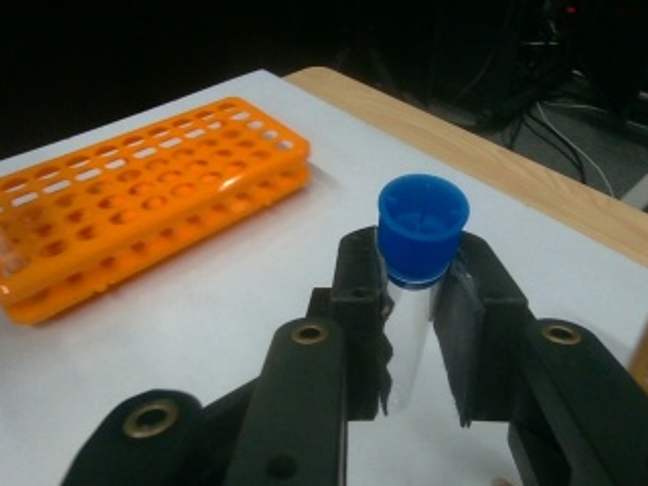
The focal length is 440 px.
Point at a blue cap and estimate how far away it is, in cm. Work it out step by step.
Pixel: (422, 201)
Endpoints: (419, 285), (425, 175)
Span in the image = √((425 − 419)² + (285 − 175)²) = 110 px
True span ≈ 1.9 cm
Distance from the camera = focal length × true span / span in the image = 440 × 1.9 / 110 = 7.6 cm
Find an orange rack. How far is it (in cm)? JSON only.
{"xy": [112, 207], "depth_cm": 31.9}
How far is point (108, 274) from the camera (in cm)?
30.0
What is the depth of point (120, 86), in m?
1.029
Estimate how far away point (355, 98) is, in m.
0.572
